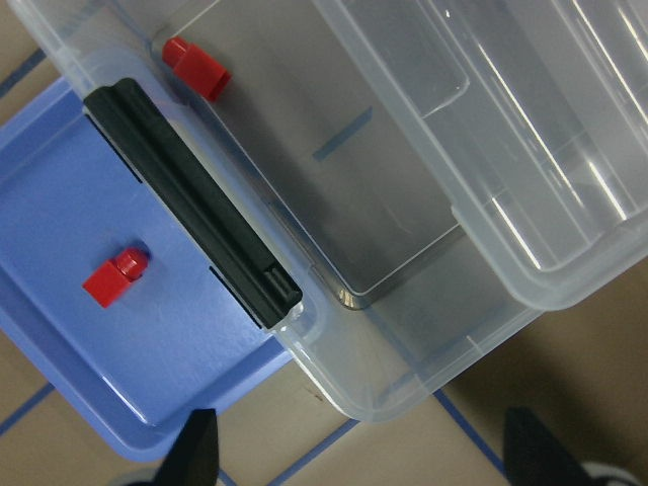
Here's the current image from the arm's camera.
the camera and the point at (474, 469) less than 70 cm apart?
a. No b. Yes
b. Yes

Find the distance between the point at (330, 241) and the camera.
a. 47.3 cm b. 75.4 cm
a. 47.3 cm

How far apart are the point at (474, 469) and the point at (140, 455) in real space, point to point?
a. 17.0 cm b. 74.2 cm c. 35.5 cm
c. 35.5 cm

